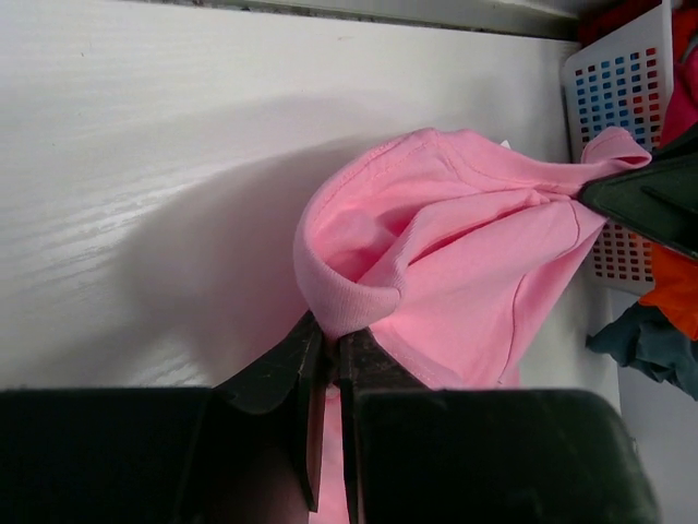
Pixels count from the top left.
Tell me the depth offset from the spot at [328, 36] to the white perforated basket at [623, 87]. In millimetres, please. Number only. 230
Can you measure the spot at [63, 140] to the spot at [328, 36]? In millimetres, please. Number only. 134
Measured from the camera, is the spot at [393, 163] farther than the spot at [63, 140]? Yes
